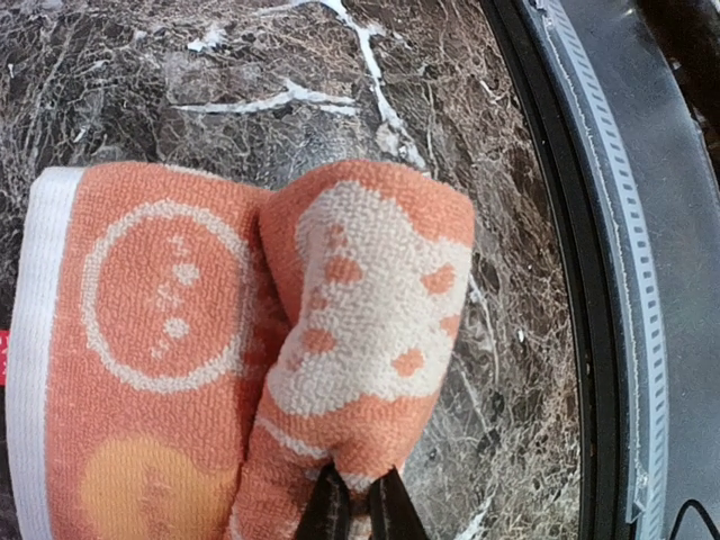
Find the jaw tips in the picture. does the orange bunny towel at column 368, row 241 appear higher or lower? higher
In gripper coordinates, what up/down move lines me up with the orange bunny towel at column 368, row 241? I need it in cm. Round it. up: 6 cm
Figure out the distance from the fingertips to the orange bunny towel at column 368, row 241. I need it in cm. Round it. 6 cm
